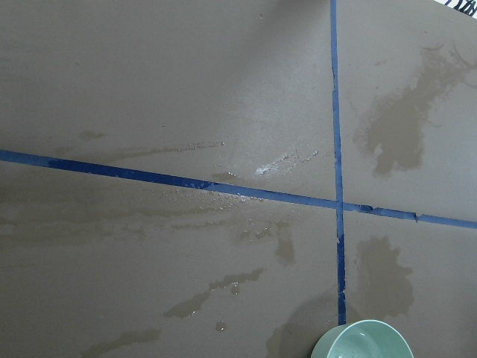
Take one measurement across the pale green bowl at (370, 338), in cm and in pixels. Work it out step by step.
Actual size: about 8.9 cm
Opposite edges: (320, 338), (403, 338)
Apparent size = 403 - 320 = 83 px
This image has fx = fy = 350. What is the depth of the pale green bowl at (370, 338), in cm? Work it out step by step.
Distance = focal length * actual size / apparent size = 350 * 8.9 / 83 = 37.5 cm
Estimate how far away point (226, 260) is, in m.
0.364
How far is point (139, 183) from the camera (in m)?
0.351
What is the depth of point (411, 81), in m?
0.535
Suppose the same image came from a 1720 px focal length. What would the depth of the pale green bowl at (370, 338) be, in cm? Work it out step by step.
Distance = focal length * actual size / apparent size = 1720 * 8.9 / 83 = 184.4 cm
